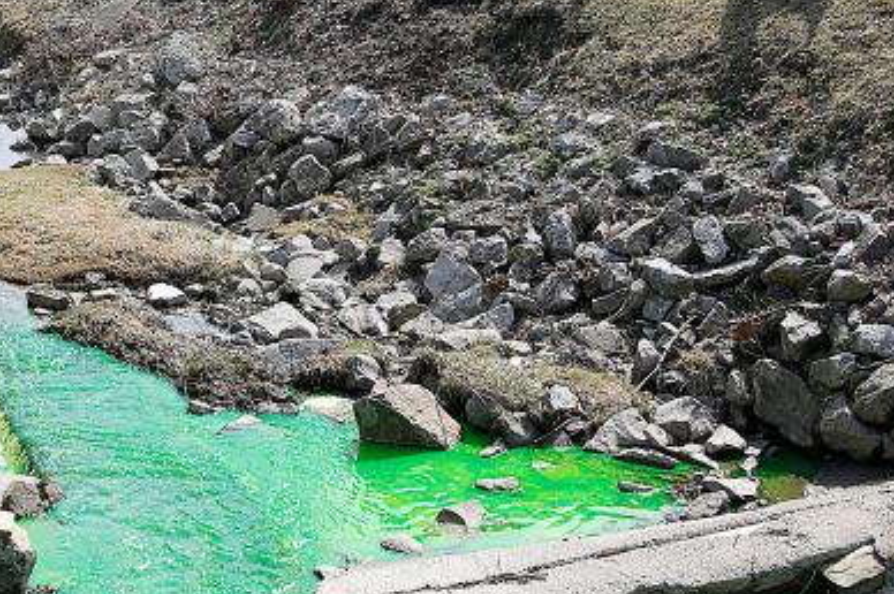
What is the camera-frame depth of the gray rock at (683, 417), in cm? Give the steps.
Opposite edges: (651, 420), (716, 421)
Actual span across the line of sight ≈ 37.6 cm
Span in pixels = √((716 − 651)² + (421 − 420)²) = 65 px
Focal length ≈ 1900 px
Depth = focal length × actual span ÷ span in pixels = 1900 × 37.6 ÷ 65 = 1099.1 cm
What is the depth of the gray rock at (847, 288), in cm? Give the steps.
Opposite edges: (826, 286), (873, 286)
Actual span across the line of sight ≈ 27.9 cm
Span in pixels = 873 − 826 = 47 px
Depth = focal length × actual span ÷ span in pixels = 1900 × 27.9 ÷ 47 = 1127.9 cm
